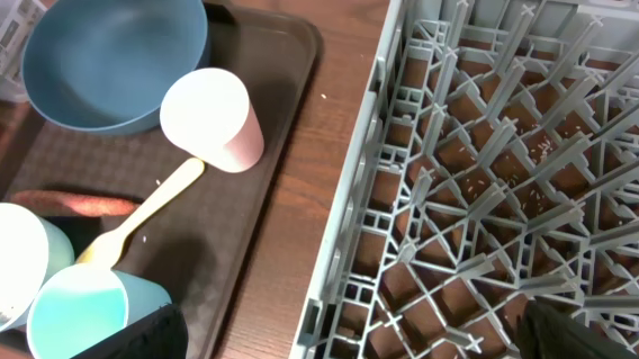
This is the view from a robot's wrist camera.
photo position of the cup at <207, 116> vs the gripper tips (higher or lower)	higher
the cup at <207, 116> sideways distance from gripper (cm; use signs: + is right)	-12
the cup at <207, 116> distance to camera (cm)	31
